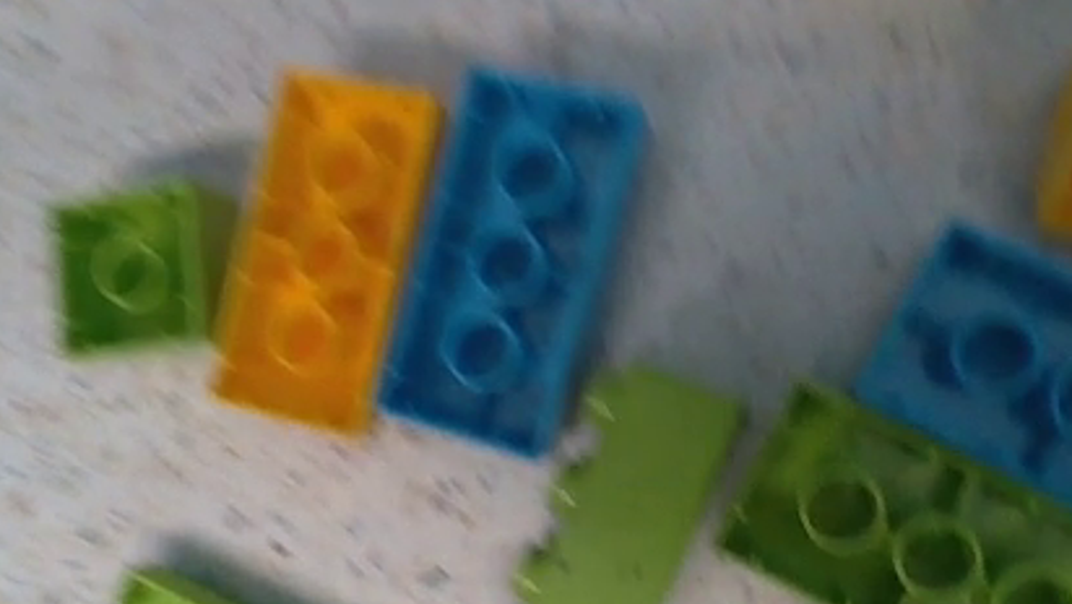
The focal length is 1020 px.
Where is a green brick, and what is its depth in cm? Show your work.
Pixel: (144, 256)
Edge pixels: (61, 273), (225, 262)
Size in pixels = √((225 - 61)² + (273 - 262)²) = 164 px
Real size ≈ 3.4 cm
Depth = focal length × real size / size in pixels = 1020 × 3.4 / 164 = 21.1 cm
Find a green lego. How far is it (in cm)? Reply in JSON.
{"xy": [987, 581], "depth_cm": 15.8}
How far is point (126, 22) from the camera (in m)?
0.23
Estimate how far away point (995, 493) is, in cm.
15.8
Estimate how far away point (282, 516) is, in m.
0.21
